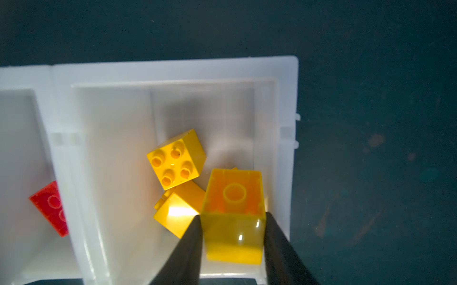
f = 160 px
deeper object, the yellow square brick located at 178,206 vs the small yellow lego located at 234,217:
the yellow square brick
the small yellow lego located at 234,217 measured width:
3 centimetres
